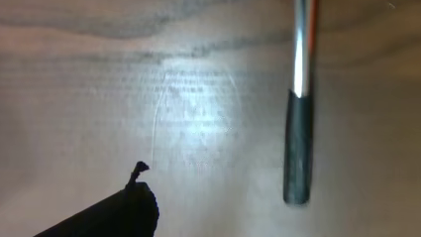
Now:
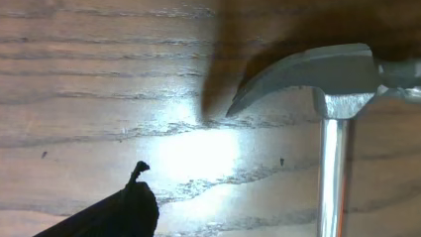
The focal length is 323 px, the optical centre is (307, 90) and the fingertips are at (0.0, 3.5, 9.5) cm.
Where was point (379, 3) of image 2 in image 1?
out of view
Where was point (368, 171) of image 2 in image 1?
out of view
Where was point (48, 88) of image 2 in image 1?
out of view
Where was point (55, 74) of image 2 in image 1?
out of view
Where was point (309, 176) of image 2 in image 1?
out of view
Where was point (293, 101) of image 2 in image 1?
out of view
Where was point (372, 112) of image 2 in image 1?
out of view
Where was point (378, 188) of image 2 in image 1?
[343, 8]
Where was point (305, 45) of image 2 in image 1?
out of view
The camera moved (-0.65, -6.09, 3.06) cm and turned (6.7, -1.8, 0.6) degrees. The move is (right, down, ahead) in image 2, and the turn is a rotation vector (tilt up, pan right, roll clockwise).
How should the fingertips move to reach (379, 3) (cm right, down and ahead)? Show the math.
Match in image 1: out of view, so can't triangulate
Estimated depth ≈ 10.2 cm
Right of the camera = (x - centre x) × depth / focal length = (379 - 307) × 10.2 / 323 = 2.3 cm
Down from the camera = (y - centre y) × depth / focal length = (3 - 90) × 10.2 / 323 = -2.7 cm
Offset = (right, down, depth) - fingertips = (2.3, -2.7, 10.2) - (0.0, 3.5, 9.5) = (2.3, -6.2, 0.7) cm
Between the fingers? no
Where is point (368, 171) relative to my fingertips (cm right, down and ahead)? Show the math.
Match in image 1: out of view, so can't triangulate
Estimated depth ≈ 12.5 cm
Right of the camera = (x - centre x) × depth / focal length = (368 - 307) × 12.5 / 323 = 2.4 cm
Down from the camera = (y - centre y) × depth / focal length = (171 - 90) × 12.5 / 323 = 3.1 cm
Offset = (right, down, depth) - fingertips = (2.4, 3.1, 12.5) - (0.0, 3.5, 9.5) = (2.4, -0.4, 3.0) cm
Between the fingers? no
